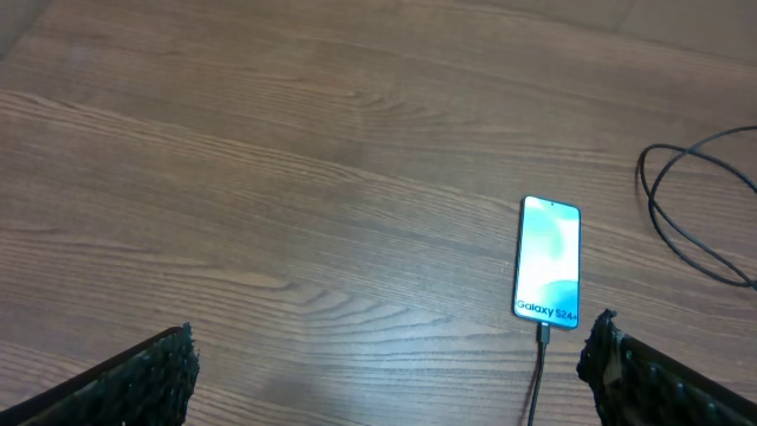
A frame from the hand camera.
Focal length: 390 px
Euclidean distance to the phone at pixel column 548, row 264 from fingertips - 42 centimeters
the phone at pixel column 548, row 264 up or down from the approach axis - down
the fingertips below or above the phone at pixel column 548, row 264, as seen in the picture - below
